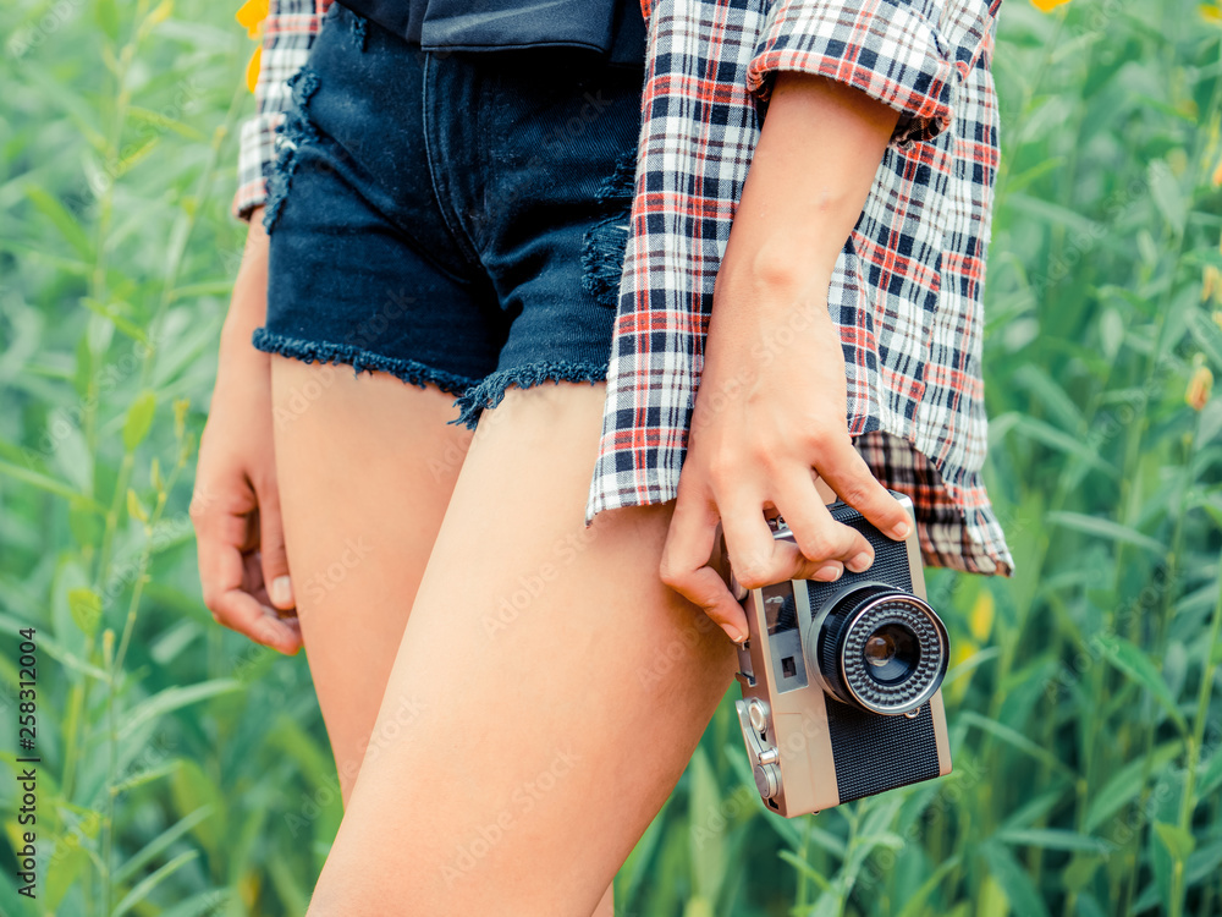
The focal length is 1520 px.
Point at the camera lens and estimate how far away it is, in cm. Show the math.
Position in the image: (878, 648)
Endpoints: (814, 619), (942, 676)
Size in the image = √((942 - 814)² + (676 - 619)²) = 140 px
Actual size ≈ 5.0 cm
Distance from the camera = focal length × actual size / size in the image = 1520 × 5.0 / 140 = 54.3 cm
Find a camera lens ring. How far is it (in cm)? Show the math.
Position in the image: (924, 665)
Endpoints: (879, 713), (908, 593)
Size in the image = √((908 - 879)² + (713 - 593)²) = 123 px
Actual size ≈ 4.4 cm
Distance from the camera = focal length × actual size / size in the image = 1520 × 4.4 / 123 = 54.4 cm
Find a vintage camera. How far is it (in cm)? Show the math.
Position in the image: (842, 679)
Endpoints: (820, 808), (893, 490)
Size in the image = √((893 - 820)² + (808 - 490)²) = 326 px
Actual size ≈ 11.8 cm
Distance from the camera = focal length × actual size / size in the image = 1520 × 11.8 / 326 = 55.0 cm
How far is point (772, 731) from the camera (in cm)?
54.6
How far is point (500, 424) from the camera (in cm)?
57.2
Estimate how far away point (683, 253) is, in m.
0.55
